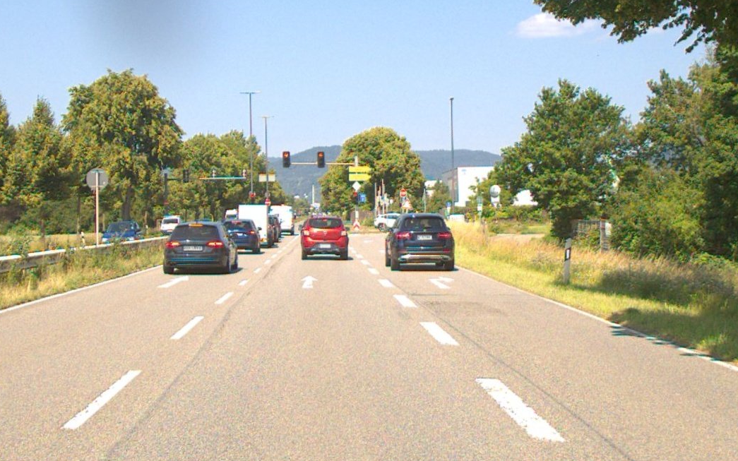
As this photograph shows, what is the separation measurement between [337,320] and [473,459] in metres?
9.65

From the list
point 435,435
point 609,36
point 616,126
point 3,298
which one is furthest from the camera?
point 616,126

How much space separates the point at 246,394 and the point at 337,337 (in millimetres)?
4801

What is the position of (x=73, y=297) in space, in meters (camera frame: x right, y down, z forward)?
(-5.67, 1.22, 21.86)

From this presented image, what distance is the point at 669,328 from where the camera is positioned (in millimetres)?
15105

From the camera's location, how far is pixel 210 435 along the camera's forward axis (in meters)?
7.96

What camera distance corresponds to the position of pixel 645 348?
13.7m

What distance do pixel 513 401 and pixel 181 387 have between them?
2.97m

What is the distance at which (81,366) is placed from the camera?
1171 cm

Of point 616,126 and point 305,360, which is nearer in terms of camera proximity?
point 305,360

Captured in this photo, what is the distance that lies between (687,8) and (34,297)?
1259cm

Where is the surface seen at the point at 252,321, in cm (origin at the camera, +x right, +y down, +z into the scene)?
(-171, 127, 1673)

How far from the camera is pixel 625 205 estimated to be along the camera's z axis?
54.0 meters

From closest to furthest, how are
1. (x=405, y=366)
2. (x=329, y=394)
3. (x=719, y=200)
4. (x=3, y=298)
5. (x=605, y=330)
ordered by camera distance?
(x=329, y=394)
(x=405, y=366)
(x=605, y=330)
(x=3, y=298)
(x=719, y=200)

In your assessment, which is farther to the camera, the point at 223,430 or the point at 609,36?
the point at 609,36

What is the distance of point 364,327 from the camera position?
15.7 metres

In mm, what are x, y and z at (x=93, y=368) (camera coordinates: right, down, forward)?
(-2779, 1325, 11465)

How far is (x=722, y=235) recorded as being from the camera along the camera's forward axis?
4461 centimetres

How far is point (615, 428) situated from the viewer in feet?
27.5

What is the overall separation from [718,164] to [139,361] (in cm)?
3453

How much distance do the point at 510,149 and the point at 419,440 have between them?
58.8 m

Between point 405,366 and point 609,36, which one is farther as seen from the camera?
point 609,36

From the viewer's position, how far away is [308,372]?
11.2m
